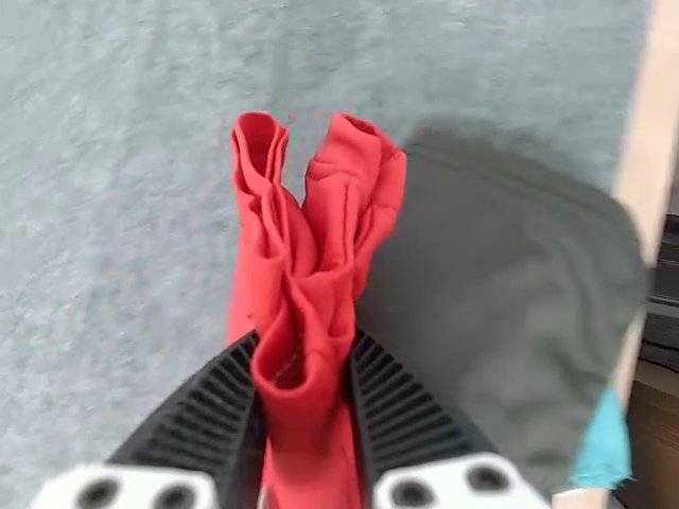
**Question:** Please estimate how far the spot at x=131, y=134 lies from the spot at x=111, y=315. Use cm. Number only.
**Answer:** 11.8

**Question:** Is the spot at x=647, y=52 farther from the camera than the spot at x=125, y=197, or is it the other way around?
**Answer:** spot at x=125, y=197

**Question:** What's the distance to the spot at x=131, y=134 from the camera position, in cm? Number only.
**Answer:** 30.6

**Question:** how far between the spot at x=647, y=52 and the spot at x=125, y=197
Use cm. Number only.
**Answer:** 31.1

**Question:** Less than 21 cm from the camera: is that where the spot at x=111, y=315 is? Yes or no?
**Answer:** No.

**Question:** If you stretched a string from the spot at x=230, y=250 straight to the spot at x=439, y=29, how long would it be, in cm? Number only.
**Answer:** 17.6

